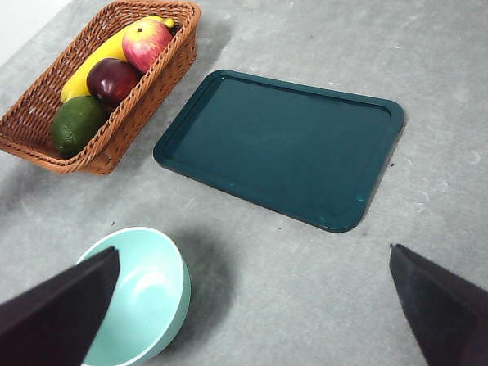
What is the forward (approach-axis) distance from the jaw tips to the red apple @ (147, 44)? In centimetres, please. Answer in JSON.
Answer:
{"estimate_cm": 40.0}
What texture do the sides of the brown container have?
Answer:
The sides have a woven wicker texture.
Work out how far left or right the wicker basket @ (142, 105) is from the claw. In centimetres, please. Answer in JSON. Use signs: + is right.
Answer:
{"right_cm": -13.8}
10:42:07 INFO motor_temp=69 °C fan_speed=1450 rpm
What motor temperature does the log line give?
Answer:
69 °C
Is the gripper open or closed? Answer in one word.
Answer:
Open
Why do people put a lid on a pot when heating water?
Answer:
A lid keeps heat in, so the water boils sooner.
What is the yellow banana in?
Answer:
The banana is in the basket, next to the other fruit.
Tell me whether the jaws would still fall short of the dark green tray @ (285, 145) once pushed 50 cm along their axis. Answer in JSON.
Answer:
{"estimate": false}
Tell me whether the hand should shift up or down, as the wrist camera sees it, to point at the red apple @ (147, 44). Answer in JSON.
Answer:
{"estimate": "up"}
